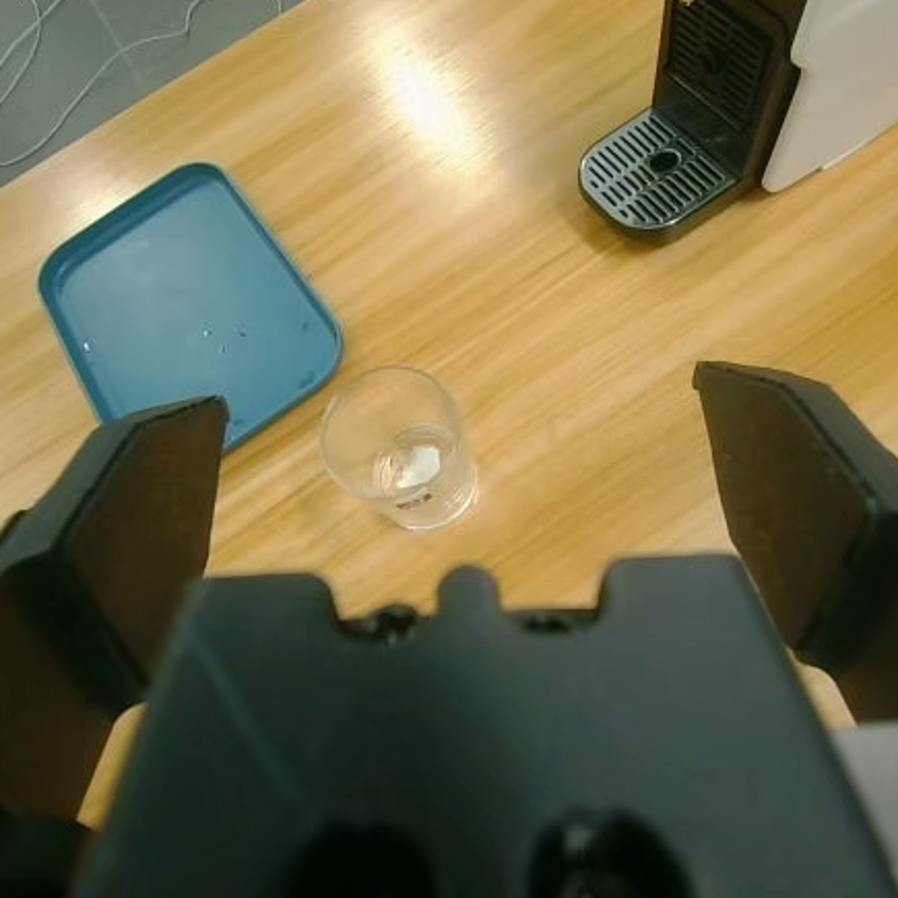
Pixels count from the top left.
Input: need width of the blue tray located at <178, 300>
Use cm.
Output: 16.9
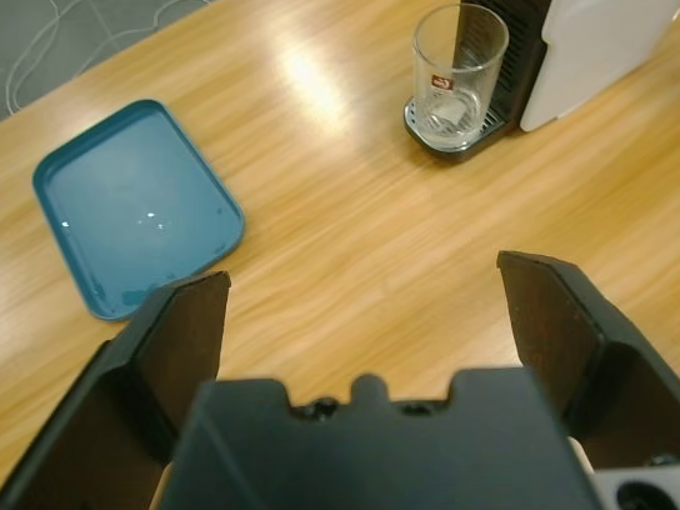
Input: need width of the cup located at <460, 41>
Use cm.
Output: 6.4
